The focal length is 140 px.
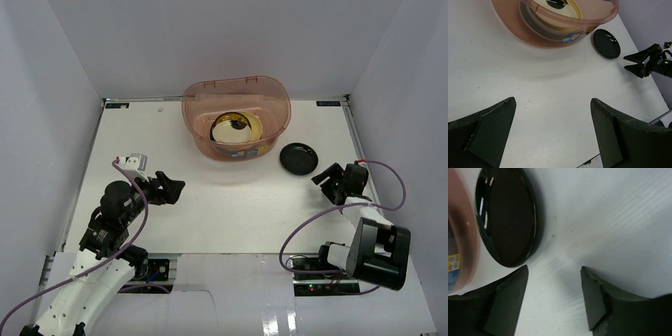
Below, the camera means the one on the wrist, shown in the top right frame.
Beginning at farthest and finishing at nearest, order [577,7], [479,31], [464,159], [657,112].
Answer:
[657,112] > [577,7] > [479,31] > [464,159]

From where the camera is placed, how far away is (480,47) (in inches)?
14.25

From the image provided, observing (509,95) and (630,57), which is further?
(630,57)

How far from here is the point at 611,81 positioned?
540mm

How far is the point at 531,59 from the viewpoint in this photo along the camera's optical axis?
1.370 feet

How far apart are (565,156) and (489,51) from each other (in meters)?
0.346

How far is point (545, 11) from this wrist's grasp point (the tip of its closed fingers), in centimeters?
22.4

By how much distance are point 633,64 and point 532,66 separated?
504mm

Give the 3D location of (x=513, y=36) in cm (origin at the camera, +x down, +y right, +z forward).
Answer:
(-15.0, -13.3, 41.9)

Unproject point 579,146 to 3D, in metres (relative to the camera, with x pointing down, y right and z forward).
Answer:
(0.174, 0.063, 0.386)

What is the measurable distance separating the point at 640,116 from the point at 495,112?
0.590 metres

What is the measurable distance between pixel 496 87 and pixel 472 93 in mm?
53

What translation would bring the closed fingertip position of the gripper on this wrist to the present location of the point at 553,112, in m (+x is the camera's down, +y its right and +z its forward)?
(0.061, -0.007, 0.238)

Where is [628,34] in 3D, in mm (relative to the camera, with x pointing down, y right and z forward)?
(-278, 383, 738)

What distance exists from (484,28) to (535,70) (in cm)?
18.5

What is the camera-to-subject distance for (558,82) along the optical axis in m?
0.433

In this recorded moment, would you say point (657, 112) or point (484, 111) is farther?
point (657, 112)

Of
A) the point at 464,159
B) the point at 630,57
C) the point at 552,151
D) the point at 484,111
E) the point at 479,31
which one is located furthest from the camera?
the point at 630,57

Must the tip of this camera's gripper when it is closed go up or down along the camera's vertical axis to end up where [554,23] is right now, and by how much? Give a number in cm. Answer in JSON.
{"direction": "up", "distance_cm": 17.2}

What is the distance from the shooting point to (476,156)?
8.2 centimetres

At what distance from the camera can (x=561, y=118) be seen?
1.287 feet

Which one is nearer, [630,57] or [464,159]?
[464,159]

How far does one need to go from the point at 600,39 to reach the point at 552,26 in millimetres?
320

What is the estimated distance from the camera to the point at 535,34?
432 millimetres

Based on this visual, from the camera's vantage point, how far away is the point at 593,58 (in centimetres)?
54.2

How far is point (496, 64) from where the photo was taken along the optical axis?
365 mm

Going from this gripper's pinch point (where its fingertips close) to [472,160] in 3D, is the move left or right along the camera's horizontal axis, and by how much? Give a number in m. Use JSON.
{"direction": "left", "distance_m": 0.044}
